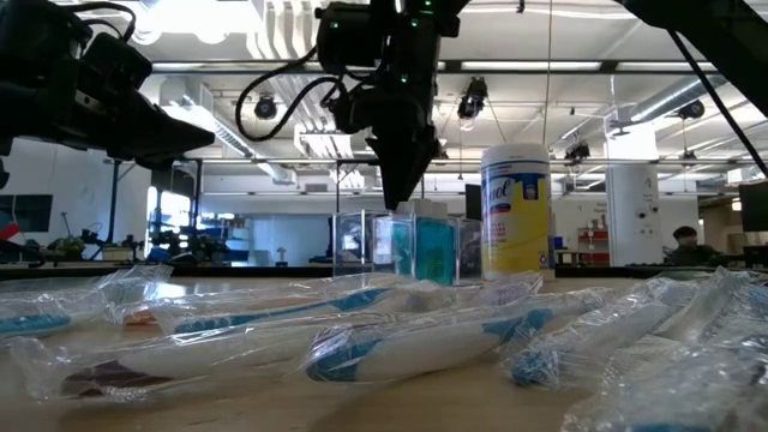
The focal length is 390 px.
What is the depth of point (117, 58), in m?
0.375
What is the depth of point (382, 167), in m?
0.409
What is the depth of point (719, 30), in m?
0.385
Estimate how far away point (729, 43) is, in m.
0.386
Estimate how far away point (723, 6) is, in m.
0.382
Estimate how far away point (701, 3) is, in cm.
38.1
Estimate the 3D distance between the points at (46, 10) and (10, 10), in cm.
5.2
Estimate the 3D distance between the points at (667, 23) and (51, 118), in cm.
58.9
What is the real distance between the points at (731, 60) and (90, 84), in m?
0.627
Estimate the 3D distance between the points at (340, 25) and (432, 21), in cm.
9.8
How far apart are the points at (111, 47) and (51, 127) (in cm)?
12.0
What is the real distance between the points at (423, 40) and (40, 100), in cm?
33.5
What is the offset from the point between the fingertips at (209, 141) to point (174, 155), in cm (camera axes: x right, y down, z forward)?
-3.9, 1.3, 0.8
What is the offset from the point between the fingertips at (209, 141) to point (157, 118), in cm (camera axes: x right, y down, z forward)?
-4.1, -1.8, -1.9
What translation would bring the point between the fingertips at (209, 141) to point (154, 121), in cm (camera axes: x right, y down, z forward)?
-4.6, -1.6, -1.6
